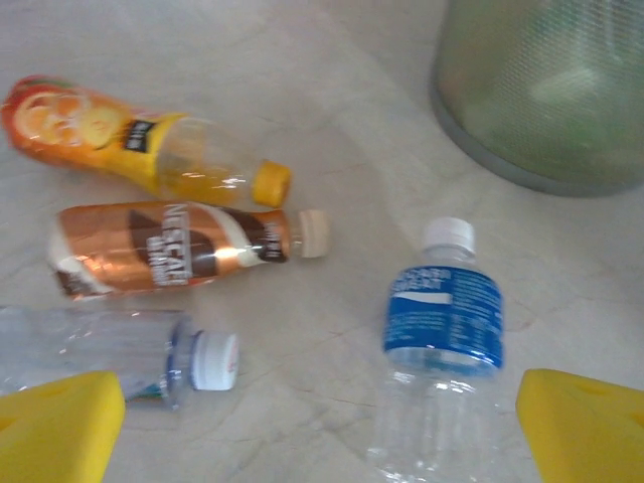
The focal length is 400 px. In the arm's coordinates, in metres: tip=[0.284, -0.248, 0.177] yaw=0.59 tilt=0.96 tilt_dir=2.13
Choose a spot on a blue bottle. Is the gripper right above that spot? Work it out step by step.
Blue bottle: pixel (443, 322)
Where the gripper would land: (307, 432)
Error right in the picture ≈ 0.066 m
Error up in the picture ≈ 0.046 m
Picture right, in the arm's axes = (cos(yaw), sin(yaw)) = (cos(0.59), sin(0.59)) = (0.831, 0.556)
Picture up, in the arm's axes = (-sin(yaw), cos(yaw)) = (-0.556, 0.831)
Move = error right × picture right + error up × picture up = 0.066 × (0.831, 0.556) + 0.046 × (-0.556, 0.831) = (0.029, 0.075) m
Target = tip + move = (0.284, -0.248) + (0.029, 0.075) = (0.313, -0.173) m
Distance to move = √(0.029² + 0.075²) = 0.080 m
Lined up (within 0.02 m)? 0.080 ≥ 0.02, so no
